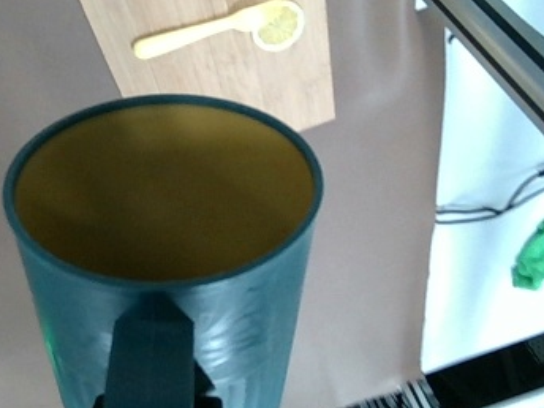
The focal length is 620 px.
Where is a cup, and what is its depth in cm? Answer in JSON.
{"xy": [162, 247], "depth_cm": 21.0}
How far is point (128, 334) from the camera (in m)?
0.135
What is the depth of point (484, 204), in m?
1.048
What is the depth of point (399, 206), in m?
0.977
